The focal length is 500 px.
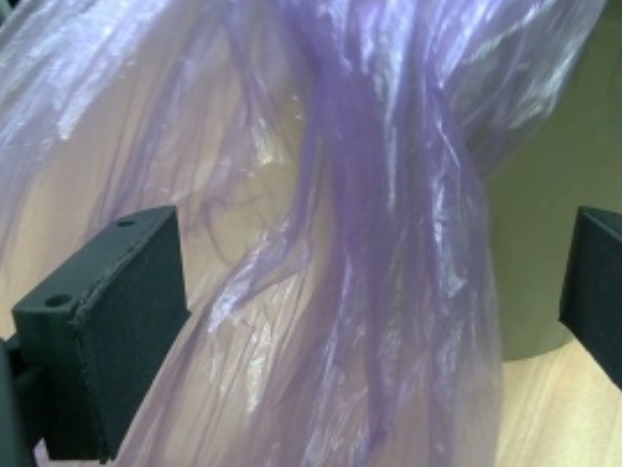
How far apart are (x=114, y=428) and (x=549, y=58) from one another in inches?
3.91

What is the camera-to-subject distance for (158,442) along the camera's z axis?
218 millimetres

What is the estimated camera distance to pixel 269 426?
0.216 metres

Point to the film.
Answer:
(352,239)

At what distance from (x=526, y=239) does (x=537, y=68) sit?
85mm

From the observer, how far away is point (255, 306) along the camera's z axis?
0.244m

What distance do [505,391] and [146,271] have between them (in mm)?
192

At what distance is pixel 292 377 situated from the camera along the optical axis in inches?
8.86

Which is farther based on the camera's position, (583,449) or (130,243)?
(583,449)

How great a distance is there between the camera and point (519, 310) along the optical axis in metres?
0.203

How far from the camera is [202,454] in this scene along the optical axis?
0.214 meters

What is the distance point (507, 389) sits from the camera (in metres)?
0.224

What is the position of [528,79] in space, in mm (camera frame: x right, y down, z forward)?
(43, -31, 97)

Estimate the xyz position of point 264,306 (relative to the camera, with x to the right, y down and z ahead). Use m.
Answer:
(-0.022, 0.035, 0.244)

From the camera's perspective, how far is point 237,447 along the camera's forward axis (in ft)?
0.701

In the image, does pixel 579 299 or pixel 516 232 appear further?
pixel 516 232

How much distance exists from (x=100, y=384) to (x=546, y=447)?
0.197 meters

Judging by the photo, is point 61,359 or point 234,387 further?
point 234,387
